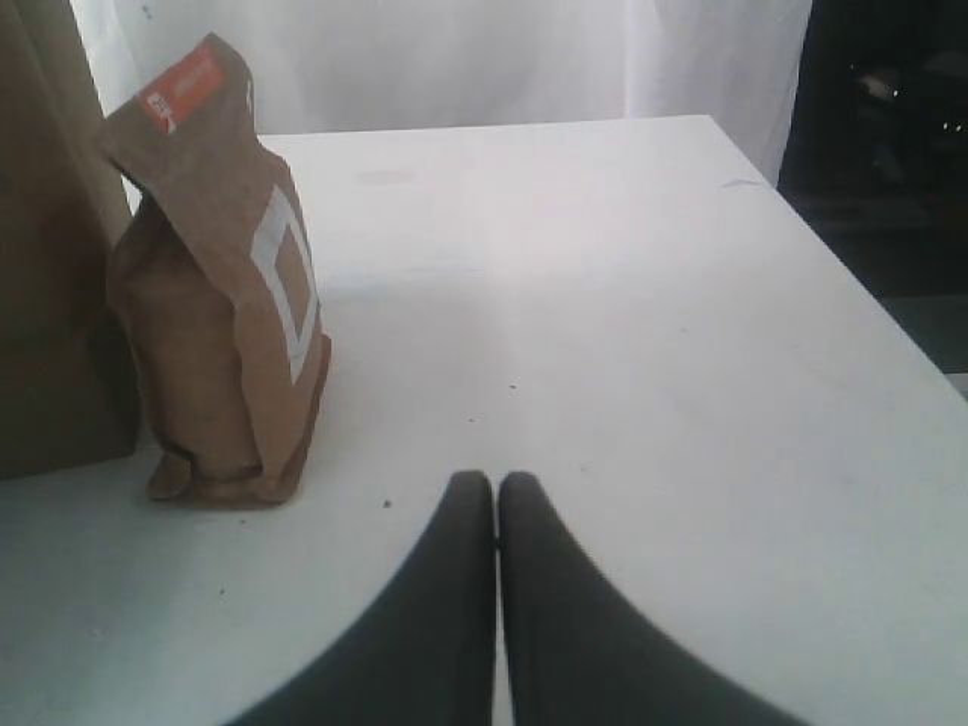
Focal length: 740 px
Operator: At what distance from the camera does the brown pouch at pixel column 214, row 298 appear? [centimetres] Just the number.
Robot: 28.2
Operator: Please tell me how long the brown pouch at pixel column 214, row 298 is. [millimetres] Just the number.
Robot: 185
